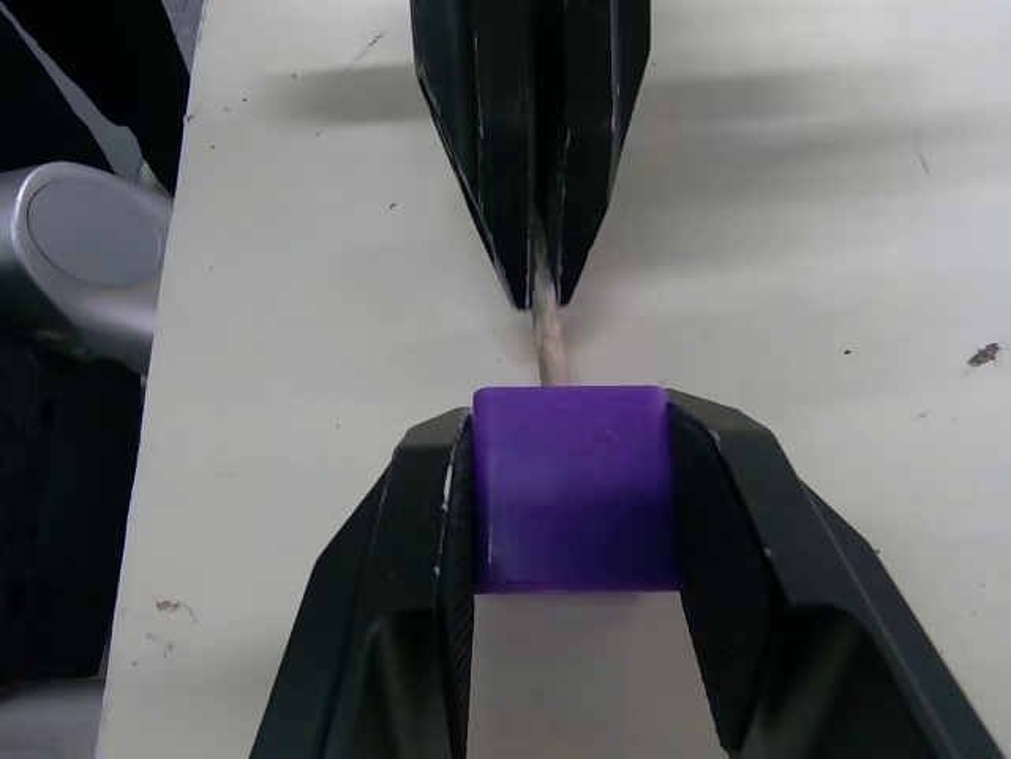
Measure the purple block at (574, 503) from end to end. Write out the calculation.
Actual span: about 2.7 cm
Edge pixels: (573, 388), (576, 590)
Span in pixels = sqrt((576 - 573)^2 + (590 - 388)^2) = 202 px
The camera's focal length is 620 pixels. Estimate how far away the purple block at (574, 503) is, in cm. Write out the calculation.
Distance = focal length * actual span / span in pixels = 620 * 2.7 / 202 = 8.3 cm
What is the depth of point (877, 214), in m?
0.130
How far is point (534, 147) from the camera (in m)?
0.100
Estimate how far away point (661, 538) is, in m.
0.080
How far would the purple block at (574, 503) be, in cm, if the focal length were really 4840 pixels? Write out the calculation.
Distance = focal length * actual span / span in pixels = 4840 * 2.7 / 202 = 64.7 cm
